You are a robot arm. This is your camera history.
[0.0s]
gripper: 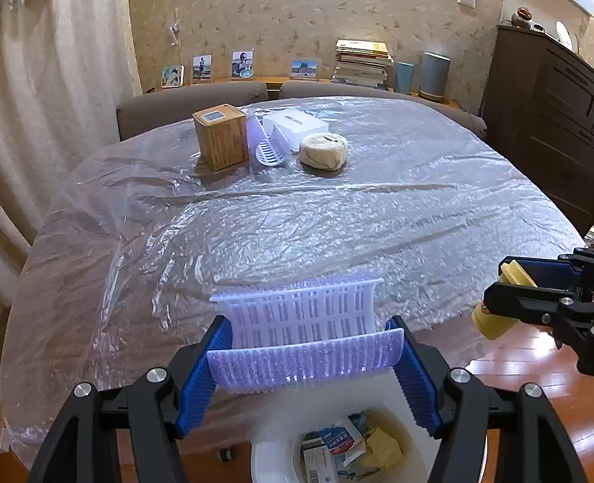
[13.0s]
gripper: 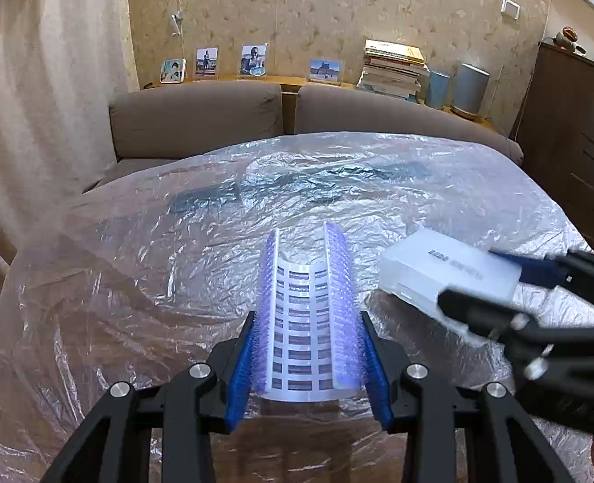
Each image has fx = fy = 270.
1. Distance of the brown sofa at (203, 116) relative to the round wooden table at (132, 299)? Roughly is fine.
roughly 1039 millimeters
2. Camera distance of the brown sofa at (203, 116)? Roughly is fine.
roughly 1001 millimeters
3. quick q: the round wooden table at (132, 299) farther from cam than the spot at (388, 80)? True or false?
false
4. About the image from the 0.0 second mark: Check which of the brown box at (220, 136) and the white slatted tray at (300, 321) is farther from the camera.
the brown box
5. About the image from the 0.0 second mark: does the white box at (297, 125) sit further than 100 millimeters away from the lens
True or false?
true
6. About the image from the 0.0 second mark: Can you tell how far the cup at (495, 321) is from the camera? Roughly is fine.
roughly 123 millimeters
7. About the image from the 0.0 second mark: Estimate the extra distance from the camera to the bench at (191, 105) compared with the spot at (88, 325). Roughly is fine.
roughly 974 millimeters
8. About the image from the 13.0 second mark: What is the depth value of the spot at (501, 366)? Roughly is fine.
roughly 136 millimeters
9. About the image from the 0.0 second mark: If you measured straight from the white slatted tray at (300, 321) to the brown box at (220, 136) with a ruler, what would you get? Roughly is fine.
roughly 231 millimeters
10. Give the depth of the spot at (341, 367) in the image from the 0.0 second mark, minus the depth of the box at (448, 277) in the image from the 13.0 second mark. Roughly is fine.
-39 millimeters
